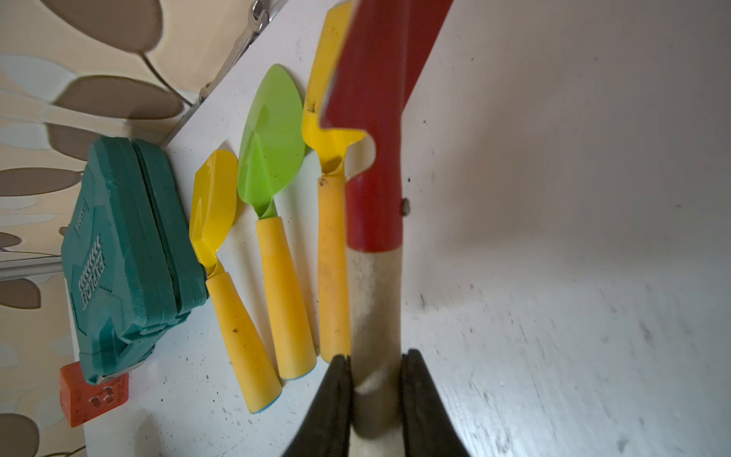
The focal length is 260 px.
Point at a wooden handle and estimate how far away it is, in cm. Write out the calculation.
Position in the image: (285, 302)
Opposite edges: (266, 300), (301, 294)
Apparent size = sqrt((301 - 266)**2 + (300 - 294)**2) = 36 px
Physical size ~ 2.3 cm
Depth = focal length * physical size / apparent size = 260 * 2.3 / 36 = 16.6 cm
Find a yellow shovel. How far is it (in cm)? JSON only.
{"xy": [214, 186], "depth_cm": 21.0}
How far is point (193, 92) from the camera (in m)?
0.276
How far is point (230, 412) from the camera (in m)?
0.247
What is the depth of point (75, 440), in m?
0.572
